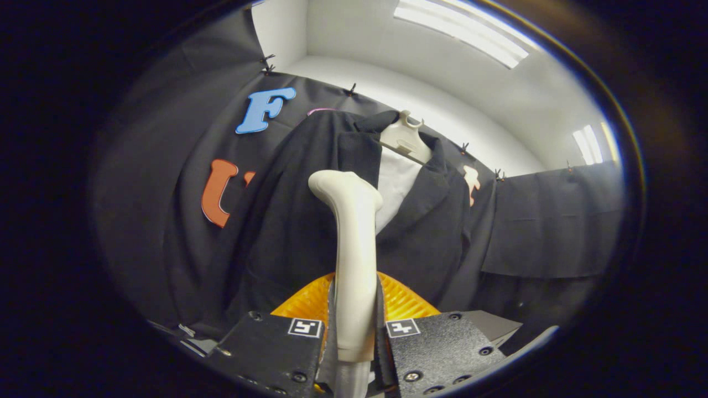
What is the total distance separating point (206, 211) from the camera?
565 millimetres

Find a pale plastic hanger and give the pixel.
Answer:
[406, 141]

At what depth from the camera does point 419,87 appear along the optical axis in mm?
1378

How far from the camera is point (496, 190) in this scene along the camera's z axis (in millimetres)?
994

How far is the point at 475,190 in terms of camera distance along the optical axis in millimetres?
925

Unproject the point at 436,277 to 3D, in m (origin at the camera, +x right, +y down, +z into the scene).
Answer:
(0.138, 0.144, 0.276)

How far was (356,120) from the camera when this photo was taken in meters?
0.301

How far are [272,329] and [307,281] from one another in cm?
17.3

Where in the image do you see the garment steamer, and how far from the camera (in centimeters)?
(354,249), 12.8 centimeters

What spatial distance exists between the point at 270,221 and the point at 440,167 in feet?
1.033

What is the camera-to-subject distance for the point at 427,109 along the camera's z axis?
129.0 centimetres

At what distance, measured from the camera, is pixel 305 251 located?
0.735ft

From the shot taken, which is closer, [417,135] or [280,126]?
[417,135]

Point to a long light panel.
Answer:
(464,33)

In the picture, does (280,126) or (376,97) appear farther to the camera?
(376,97)

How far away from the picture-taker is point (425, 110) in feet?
4.195

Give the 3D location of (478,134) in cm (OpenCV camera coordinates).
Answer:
(113.1, -78.5, 130.5)

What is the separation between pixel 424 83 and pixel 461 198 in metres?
1.879

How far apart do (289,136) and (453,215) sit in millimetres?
349

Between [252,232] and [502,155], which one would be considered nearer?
[252,232]
